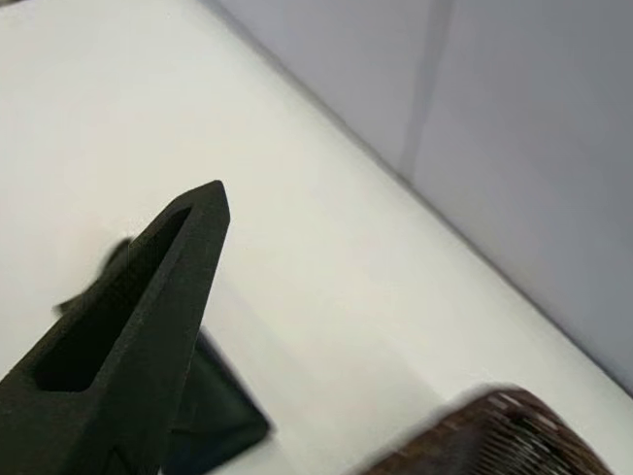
In the real scene, the spot at [369, 400] and the spot at [581, 93] are separated by 0.305 m, point to point.
In this photo, of the spot at [623, 295] and the spot at [182, 325], the more distant one is the spot at [623, 295].
The picture puts the spot at [381, 249] at a depth of 0.655 m.
Of the two, the spot at [369, 400] and the spot at [581, 93], the one nearest the camera is the spot at [581, 93].
